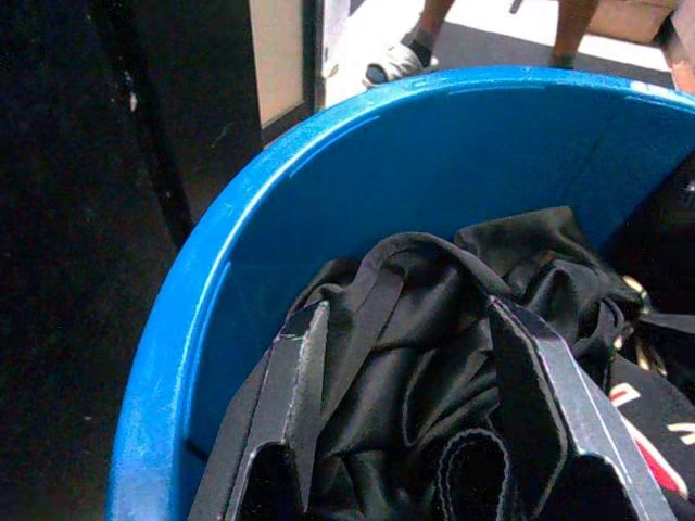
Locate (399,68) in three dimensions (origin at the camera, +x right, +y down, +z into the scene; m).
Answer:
(0.129, -0.509, 1.171)

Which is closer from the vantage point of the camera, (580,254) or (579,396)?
(579,396)

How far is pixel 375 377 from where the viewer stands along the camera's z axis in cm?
17.6

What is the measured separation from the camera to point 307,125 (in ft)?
0.534

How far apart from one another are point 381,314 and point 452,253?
46 millimetres

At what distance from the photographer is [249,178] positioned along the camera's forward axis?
13.9cm

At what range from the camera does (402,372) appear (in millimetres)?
182

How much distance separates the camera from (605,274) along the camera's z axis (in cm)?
23.0

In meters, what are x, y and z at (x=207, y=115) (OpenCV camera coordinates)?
(-0.078, -0.080, 0.242)

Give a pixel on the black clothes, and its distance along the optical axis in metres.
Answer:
(436, 325), 0.195 metres

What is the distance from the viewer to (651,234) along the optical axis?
243 mm

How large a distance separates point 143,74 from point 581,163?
225mm

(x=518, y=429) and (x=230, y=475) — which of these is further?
(x=518, y=429)

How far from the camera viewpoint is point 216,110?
0.814 ft

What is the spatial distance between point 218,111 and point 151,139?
53 millimetres

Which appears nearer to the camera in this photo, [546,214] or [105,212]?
[105,212]

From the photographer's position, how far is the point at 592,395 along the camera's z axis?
0.240 ft

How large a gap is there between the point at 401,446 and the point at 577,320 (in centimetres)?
10.0
